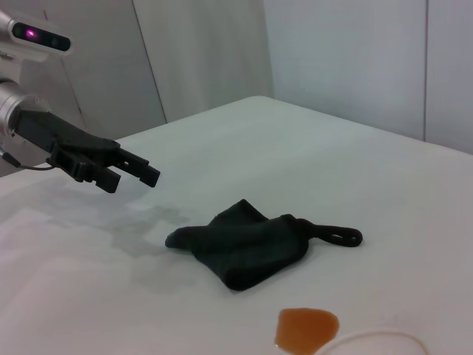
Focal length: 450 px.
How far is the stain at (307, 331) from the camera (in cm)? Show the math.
Actual span: about 4.4 cm
Endpoints: (276, 331), (337, 331)
Span in the image = 337 - 276 = 61 px
Distance = focal length * actual span / span in the image = 450 * 4.4 / 61 = 32.5 cm
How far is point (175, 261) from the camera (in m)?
0.435
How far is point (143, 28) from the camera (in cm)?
177.2
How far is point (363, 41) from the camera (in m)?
0.656
